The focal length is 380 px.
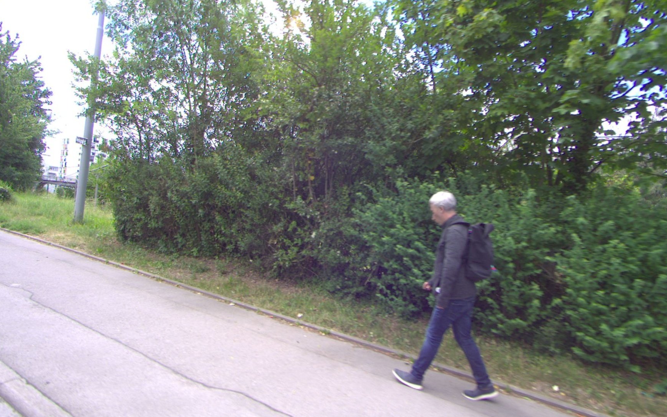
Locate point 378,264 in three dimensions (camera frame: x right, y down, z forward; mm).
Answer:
(691, 818, 5761)

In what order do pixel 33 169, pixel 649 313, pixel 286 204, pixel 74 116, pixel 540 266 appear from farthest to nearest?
pixel 33 169, pixel 74 116, pixel 286 204, pixel 540 266, pixel 649 313

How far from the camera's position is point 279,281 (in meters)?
6.85

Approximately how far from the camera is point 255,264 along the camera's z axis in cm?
727

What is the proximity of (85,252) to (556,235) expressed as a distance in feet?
29.2

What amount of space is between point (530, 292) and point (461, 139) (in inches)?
87.9

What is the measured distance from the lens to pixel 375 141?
254 inches

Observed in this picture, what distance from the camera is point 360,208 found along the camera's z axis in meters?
5.84

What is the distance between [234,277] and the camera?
7.09m

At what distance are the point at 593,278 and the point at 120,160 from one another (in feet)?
32.5

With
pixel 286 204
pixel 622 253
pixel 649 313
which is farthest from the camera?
pixel 286 204

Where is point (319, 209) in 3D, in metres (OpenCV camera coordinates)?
(-0.24, 0.01, 6.52)

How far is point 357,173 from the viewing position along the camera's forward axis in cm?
743

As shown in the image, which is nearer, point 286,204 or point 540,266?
point 540,266

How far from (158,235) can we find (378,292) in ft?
18.6

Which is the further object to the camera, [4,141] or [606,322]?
[4,141]

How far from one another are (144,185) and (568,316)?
326 inches

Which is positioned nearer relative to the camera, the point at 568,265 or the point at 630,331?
the point at 630,331

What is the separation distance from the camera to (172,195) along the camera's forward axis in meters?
8.02

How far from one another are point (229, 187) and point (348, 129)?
9.66 feet

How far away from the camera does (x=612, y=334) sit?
12.9ft

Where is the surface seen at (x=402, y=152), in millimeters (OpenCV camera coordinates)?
(1013, -781, 5611)

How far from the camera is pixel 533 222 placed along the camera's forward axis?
4739 mm
